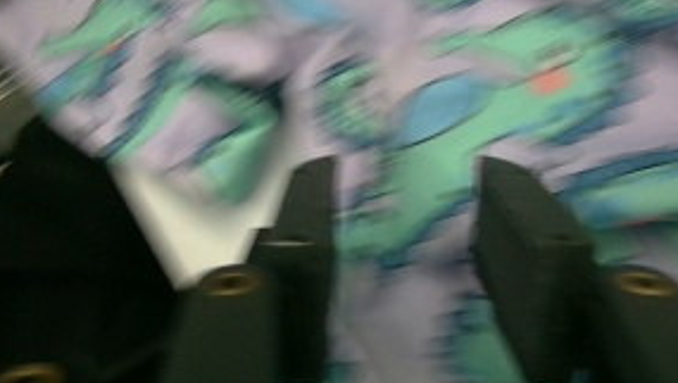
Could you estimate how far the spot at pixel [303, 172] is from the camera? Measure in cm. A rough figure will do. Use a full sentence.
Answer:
The spot at pixel [303, 172] appears at a camera distance of 10 centimeters.
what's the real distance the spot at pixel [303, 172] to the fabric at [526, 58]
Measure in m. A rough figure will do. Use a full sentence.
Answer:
The real-world distance between the spot at pixel [303, 172] and the fabric at [526, 58] is approximately 0.09 meters.
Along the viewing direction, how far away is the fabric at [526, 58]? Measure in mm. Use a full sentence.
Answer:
From the lens, the fabric at [526, 58] is about 150 millimeters away.
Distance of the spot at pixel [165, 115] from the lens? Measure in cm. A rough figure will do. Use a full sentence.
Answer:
Seen from the camera, the spot at pixel [165, 115] lies at a depth of 17 centimeters.
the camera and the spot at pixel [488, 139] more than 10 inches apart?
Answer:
No.
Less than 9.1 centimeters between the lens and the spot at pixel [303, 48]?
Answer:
No.
